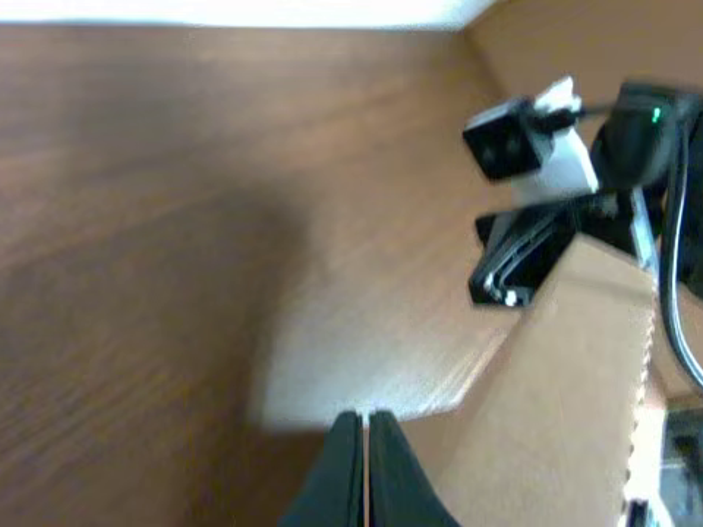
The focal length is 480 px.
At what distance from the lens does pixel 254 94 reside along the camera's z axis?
1.386ft

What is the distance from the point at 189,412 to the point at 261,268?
11.6cm

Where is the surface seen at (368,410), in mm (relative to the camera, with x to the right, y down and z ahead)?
(14, 118, 380)

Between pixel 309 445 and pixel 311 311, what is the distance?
0.329ft

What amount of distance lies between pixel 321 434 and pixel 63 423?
164mm

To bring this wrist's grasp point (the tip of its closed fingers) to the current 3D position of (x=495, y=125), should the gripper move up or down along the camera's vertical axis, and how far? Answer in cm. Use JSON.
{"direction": "up", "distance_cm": 11.7}

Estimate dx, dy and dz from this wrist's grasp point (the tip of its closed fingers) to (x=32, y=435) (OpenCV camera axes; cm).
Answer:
(-15.8, 5.0, 14.0)

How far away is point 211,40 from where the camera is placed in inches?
16.27

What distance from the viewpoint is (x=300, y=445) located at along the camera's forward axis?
0.328 meters

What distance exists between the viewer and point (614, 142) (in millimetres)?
306

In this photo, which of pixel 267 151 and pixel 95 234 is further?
pixel 267 151

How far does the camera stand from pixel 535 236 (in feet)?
0.865

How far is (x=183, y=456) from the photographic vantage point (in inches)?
10.87

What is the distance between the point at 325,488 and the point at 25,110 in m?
0.319

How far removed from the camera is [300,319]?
36.8cm

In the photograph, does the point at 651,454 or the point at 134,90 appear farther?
the point at 651,454

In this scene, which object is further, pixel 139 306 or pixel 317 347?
pixel 317 347

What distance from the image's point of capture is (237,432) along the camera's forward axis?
0.303 meters

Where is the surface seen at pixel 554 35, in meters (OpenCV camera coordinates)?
(0.337, -0.377, 0.770)

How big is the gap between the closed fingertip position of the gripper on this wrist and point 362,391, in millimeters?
295

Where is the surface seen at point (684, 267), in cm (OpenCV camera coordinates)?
(21.5, 0.2, 29.5)

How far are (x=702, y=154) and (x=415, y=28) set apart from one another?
1.681ft

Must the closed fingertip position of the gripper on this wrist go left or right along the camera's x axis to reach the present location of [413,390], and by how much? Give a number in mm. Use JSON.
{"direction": "right", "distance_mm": 53}

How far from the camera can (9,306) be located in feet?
0.814

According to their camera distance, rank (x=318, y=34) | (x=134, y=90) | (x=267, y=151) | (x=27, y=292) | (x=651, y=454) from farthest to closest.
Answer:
(x=651, y=454) > (x=318, y=34) > (x=267, y=151) > (x=134, y=90) > (x=27, y=292)

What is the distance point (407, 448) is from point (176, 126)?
1.115ft

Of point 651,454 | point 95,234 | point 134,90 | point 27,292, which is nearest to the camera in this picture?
point 27,292
